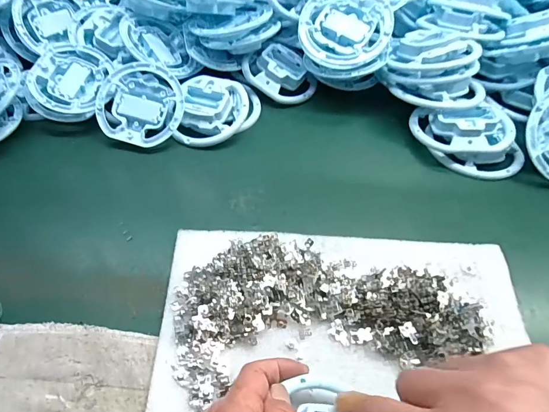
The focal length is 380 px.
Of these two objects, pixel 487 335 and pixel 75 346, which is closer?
pixel 75 346

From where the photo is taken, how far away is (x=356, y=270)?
36.2 centimetres

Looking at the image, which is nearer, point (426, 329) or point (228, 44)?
point (426, 329)

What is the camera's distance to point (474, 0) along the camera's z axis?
549mm

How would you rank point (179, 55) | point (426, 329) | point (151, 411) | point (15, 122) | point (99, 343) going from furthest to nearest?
point (179, 55), point (15, 122), point (426, 329), point (99, 343), point (151, 411)

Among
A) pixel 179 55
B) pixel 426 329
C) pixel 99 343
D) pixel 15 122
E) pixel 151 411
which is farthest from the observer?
pixel 179 55

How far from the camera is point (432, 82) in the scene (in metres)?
0.488

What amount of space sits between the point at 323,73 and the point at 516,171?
0.245m

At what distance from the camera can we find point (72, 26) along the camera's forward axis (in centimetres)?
49.8

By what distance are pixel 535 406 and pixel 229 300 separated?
0.198m

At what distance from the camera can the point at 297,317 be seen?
322 millimetres

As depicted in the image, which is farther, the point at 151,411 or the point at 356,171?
the point at 356,171

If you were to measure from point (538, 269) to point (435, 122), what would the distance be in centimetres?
18.9

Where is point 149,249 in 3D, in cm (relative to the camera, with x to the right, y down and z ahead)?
(-12.6, 4.3, 35.9)

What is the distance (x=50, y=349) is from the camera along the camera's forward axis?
0.283 metres

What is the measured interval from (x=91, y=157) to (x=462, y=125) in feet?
1.408

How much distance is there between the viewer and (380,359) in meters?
0.319

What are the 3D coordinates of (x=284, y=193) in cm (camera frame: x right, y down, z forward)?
(0.7, -1.4, 42.4)

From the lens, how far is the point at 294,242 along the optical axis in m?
0.366

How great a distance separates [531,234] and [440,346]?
18.5cm

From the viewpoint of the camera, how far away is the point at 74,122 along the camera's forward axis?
439 millimetres

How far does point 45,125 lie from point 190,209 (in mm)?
237

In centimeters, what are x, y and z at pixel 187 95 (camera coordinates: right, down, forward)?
(-10.9, -13.6, 45.6)
